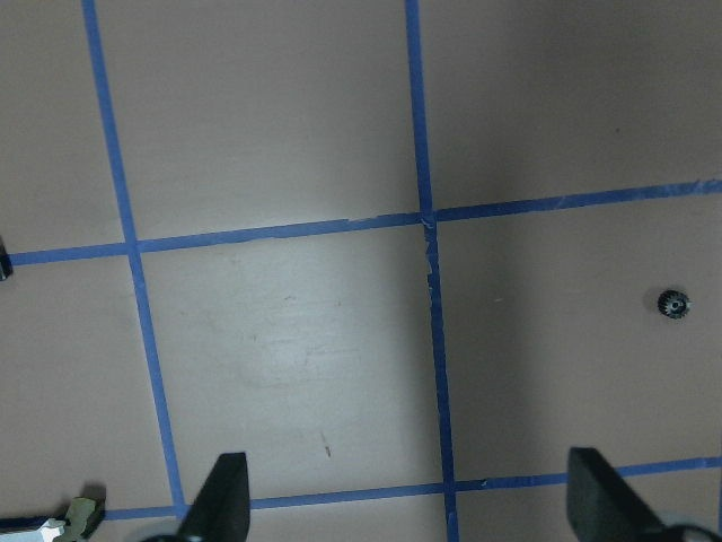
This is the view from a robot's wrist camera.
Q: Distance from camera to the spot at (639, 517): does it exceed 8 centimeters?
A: yes
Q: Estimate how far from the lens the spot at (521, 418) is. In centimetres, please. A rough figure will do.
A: ~45 centimeters
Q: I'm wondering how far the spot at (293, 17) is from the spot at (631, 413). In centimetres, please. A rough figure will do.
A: ~42 centimeters
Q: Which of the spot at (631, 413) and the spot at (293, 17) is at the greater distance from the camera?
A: the spot at (631, 413)
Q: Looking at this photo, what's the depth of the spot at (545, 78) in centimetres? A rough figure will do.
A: ~39 centimeters
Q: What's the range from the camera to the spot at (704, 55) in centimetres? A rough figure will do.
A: ~38 centimeters
